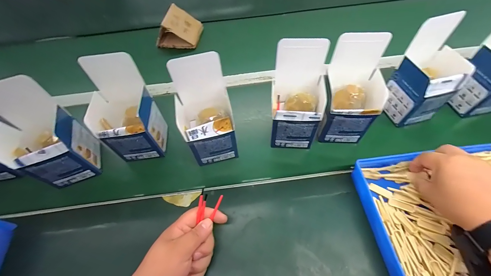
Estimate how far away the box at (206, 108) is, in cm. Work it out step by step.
Opposite edges: (191, 55), (213, 163)
Actual size: about 19.6 cm
Size in the image = sqrt((213 - 191)^2 + (163 - 55)^2) = 110 px
Focal length: about 220 px
Depth = focal length * actual size / size in the image = 220 * 19.6 / 110 = 39.2 cm
